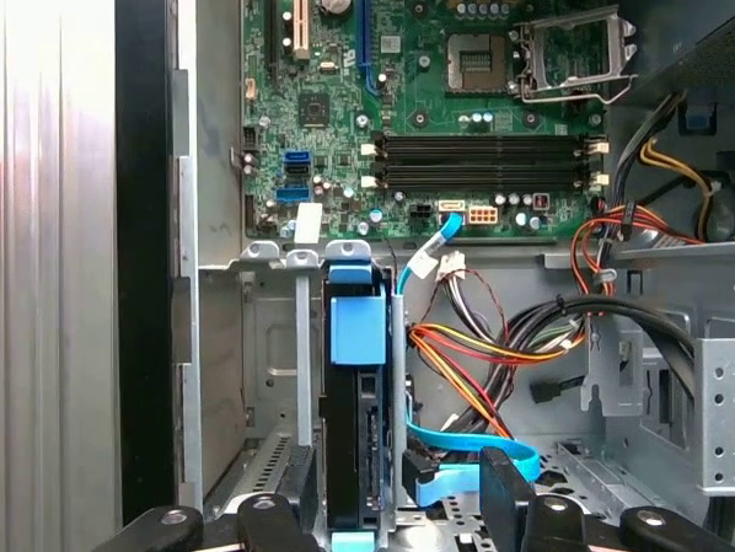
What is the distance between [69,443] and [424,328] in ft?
0.893

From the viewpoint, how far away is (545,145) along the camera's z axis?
32.0 centimetres

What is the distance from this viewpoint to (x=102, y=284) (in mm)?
348

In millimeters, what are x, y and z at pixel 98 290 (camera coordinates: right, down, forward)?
(-193, 11, 349)

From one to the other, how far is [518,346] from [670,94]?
19.5 cm

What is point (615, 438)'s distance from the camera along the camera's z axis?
1.039 ft

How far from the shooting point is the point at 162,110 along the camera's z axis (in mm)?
170

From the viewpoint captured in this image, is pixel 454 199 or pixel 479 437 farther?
pixel 454 199

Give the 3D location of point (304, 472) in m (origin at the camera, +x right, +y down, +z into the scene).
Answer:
(-0.017, 0.054, 0.134)

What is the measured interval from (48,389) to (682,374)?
400 millimetres

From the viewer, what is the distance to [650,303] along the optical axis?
0.273m

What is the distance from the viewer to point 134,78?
170mm

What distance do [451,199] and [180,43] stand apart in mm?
197

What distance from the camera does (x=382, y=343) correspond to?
0.620 ft

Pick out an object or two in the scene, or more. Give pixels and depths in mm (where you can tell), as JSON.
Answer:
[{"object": "flat blue cable", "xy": [470, 446]}, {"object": "disk", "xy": [353, 398], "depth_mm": 192}, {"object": "board", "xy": [470, 129], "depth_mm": 325}, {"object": "case wall", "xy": [216, 122], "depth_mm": 282}]

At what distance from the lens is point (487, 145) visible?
0.321 meters

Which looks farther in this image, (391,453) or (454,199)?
(454,199)

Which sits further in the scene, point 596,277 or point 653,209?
point 653,209
